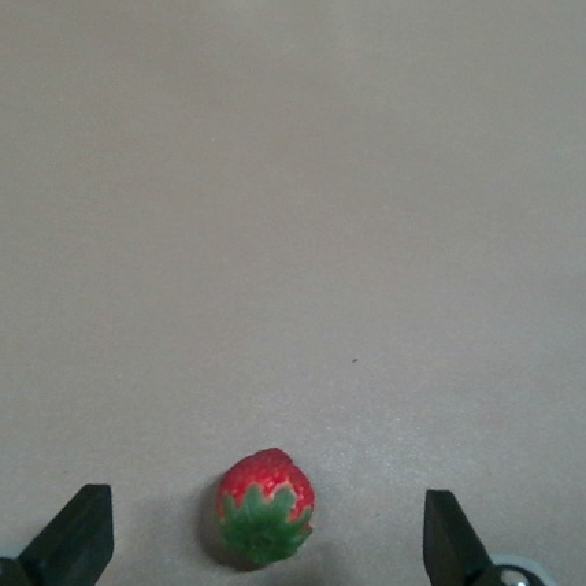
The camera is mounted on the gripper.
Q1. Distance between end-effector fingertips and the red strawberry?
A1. ~0.018 m.

